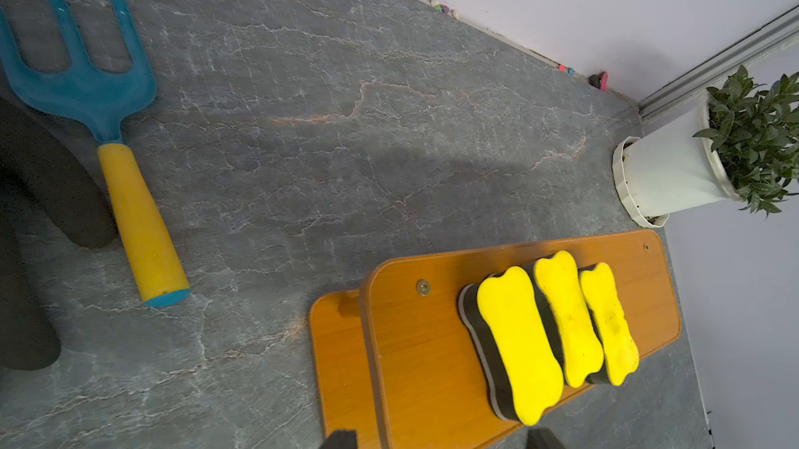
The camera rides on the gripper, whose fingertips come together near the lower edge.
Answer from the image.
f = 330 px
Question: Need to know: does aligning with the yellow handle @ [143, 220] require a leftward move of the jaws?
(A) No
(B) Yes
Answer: (B) Yes

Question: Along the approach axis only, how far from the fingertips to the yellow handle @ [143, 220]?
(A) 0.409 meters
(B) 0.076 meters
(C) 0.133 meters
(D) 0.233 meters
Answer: (C) 0.133 meters

